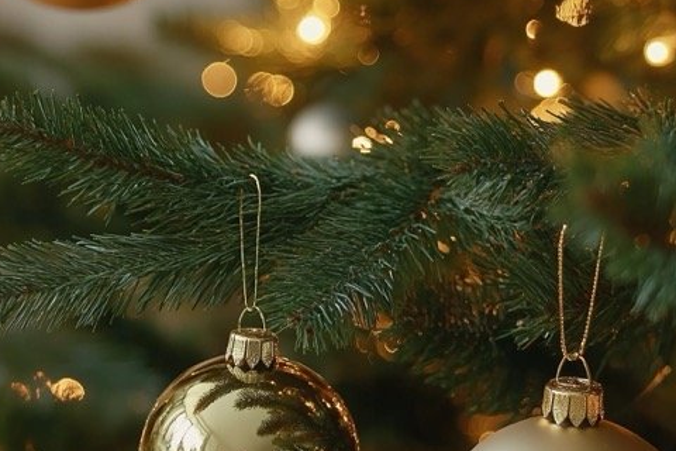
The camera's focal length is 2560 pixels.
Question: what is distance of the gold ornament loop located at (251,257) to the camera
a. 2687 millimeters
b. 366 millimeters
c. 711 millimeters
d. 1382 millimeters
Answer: c.

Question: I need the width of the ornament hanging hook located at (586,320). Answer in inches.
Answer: 0.4 inches

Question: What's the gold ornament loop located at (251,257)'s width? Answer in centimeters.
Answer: 0.7 centimeters

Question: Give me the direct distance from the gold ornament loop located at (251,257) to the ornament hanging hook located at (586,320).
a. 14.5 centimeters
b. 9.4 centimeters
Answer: b.

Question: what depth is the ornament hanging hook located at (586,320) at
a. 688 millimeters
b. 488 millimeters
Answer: a.

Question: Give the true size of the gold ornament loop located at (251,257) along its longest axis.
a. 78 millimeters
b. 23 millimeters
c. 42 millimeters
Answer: c.

